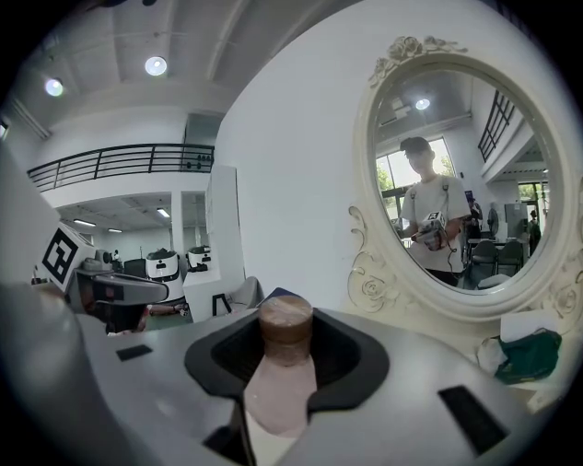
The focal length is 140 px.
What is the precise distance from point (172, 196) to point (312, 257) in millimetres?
3300

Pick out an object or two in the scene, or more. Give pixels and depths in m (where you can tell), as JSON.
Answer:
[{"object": "brown cap", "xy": [286, 322], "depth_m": 0.072}, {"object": "small pale pink container", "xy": [280, 378]}]

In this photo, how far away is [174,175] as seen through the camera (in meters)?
2.419

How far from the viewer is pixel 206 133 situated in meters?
3.085

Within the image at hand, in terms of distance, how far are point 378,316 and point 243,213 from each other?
1159mm

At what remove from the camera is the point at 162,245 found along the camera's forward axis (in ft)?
10.236

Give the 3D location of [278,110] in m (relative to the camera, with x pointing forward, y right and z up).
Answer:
(0.647, -0.074, 0.698)

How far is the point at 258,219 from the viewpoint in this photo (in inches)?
36.72

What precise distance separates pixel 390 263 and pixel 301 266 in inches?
15.13

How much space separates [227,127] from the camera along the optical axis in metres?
1.742

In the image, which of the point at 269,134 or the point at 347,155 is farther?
the point at 269,134

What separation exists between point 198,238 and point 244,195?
276.9 cm

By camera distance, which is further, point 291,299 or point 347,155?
point 347,155

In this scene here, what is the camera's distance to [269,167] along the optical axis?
2.504ft

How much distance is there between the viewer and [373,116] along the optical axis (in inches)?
10.90

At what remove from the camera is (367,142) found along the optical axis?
303 millimetres

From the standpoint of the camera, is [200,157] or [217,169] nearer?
[217,169]

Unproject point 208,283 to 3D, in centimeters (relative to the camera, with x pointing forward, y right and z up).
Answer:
(111.3, -75.4, -45.4)
